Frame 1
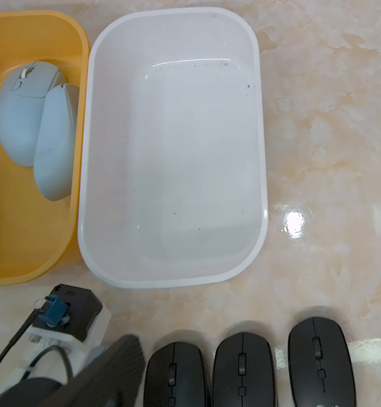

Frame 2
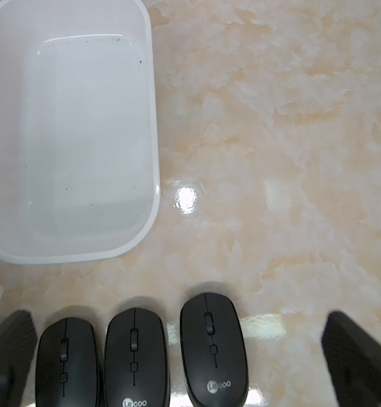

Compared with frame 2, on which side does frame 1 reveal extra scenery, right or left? Left.
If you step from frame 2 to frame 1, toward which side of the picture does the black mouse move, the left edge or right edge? Right edge.
